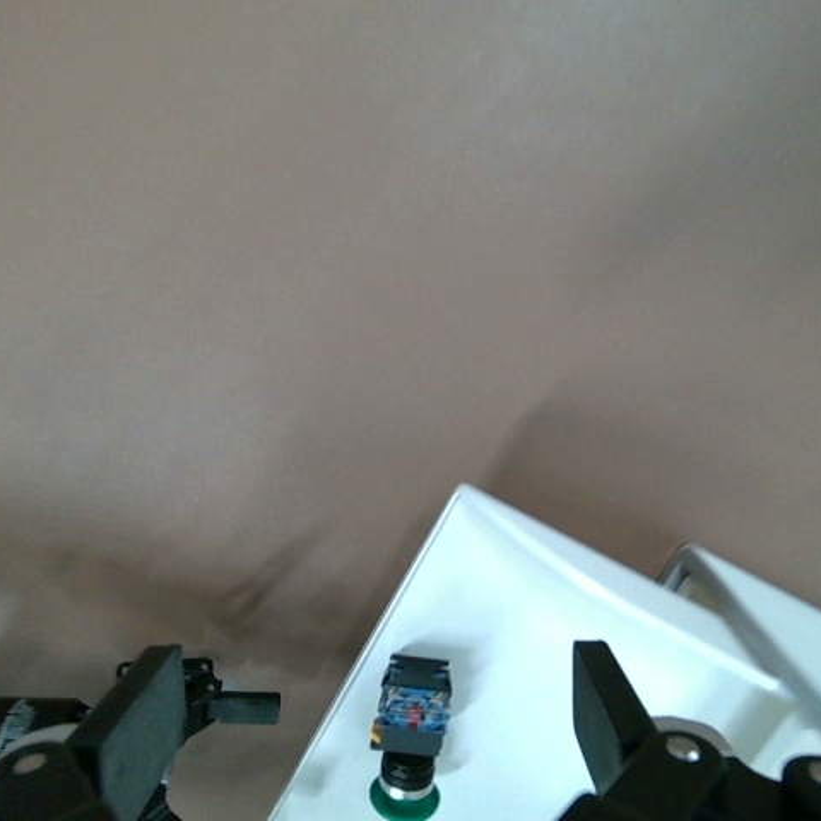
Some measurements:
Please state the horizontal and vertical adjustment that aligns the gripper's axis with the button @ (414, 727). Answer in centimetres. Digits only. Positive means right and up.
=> (0.9, -11.8)
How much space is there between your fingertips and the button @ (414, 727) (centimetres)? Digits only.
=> 19.6
